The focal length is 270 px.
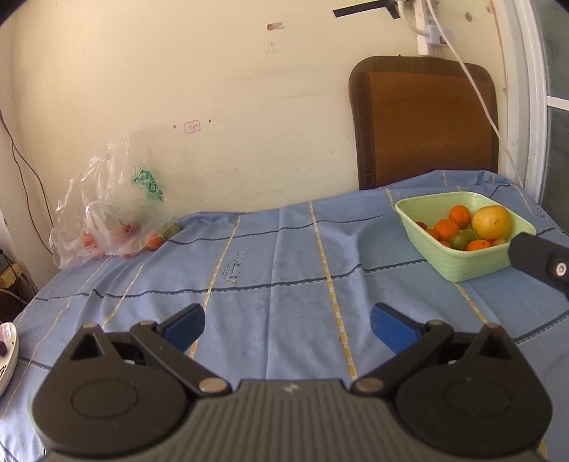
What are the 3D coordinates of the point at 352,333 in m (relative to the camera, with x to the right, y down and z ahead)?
(0.060, 0.087, 0.243)

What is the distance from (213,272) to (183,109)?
1.103 ft

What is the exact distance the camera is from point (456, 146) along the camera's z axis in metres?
0.478

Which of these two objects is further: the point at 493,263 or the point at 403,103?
the point at 403,103

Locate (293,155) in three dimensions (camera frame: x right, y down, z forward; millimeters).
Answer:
(4, -178, 513)

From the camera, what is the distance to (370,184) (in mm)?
527

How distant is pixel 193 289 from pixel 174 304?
0.037 meters

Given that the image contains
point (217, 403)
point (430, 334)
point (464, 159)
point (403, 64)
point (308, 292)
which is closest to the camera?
point (217, 403)

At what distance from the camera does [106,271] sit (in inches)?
16.54

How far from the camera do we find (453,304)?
243mm

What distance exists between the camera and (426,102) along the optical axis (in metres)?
0.427

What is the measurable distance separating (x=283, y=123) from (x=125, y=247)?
39.3cm

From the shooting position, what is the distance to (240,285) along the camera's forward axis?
1.115 feet

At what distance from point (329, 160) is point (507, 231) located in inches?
14.23

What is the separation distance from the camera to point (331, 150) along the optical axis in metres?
0.507

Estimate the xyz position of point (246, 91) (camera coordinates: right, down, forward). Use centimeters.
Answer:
(-8.5, -29.3, 44.4)

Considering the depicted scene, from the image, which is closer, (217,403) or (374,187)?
(217,403)

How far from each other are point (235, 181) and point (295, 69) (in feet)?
0.859

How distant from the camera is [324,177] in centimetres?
53.6

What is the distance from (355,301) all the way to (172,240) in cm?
38.0

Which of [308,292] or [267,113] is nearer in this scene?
[308,292]

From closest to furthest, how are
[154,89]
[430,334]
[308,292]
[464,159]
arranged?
[430,334] < [308,292] < [154,89] < [464,159]

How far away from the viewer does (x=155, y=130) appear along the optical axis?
0.469m
